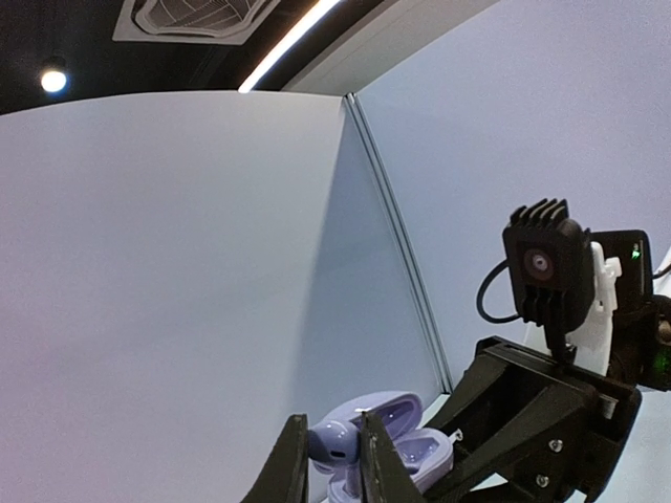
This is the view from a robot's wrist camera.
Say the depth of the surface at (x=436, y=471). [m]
0.110
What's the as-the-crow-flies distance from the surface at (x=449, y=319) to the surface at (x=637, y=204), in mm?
592
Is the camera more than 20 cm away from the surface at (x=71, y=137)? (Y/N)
Y
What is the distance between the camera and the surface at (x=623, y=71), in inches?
19.4
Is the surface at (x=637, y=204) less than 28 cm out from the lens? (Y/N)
N
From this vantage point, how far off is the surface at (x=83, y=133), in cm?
51.8
